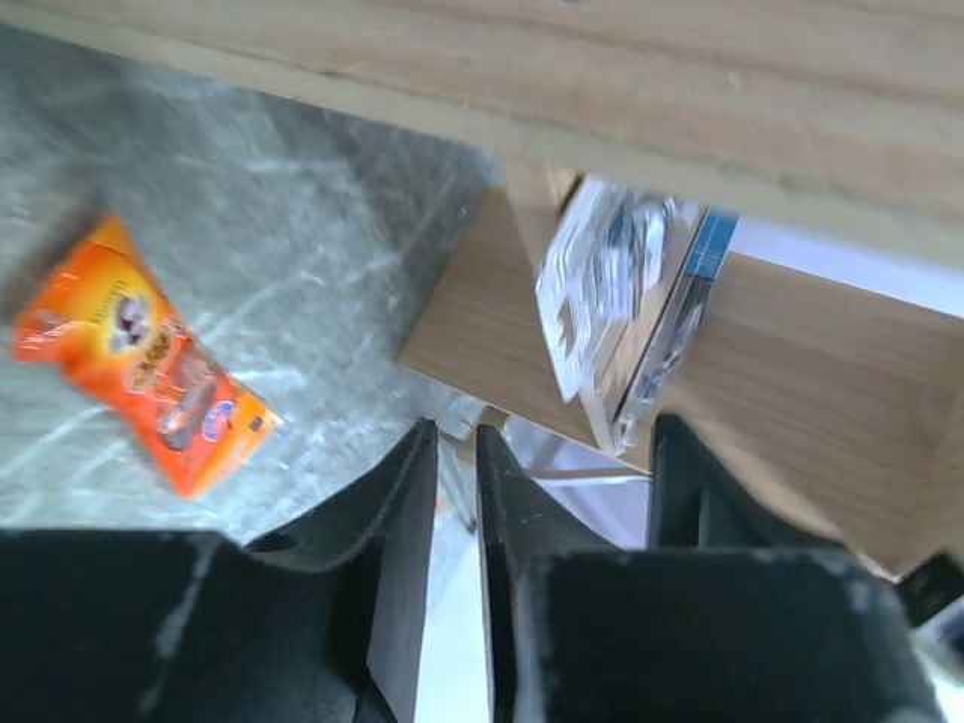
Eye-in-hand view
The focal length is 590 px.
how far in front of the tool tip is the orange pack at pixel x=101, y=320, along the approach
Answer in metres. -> 0.086 metres
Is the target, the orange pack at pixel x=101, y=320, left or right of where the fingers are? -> Left
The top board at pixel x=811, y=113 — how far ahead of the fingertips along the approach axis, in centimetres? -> 1.3 centimetres
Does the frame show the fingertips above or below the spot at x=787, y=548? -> Above
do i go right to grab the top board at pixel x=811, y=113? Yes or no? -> Yes
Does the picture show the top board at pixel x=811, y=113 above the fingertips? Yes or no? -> Yes
